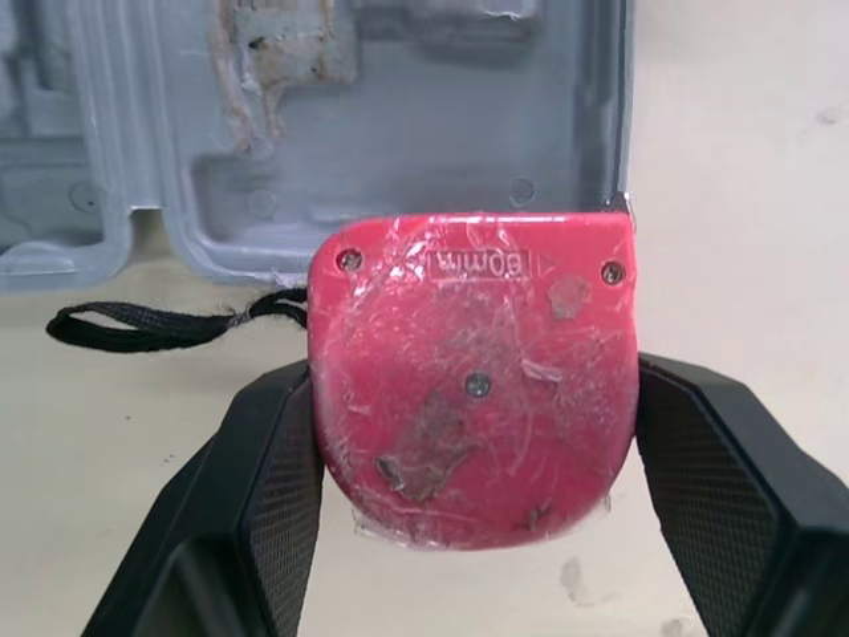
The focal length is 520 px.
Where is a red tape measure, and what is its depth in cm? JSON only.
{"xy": [470, 358], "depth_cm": 8.7}
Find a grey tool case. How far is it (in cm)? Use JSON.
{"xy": [158, 171], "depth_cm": 12.8}
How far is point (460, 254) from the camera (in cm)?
8.9
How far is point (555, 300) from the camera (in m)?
0.09
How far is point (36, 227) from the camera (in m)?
0.13
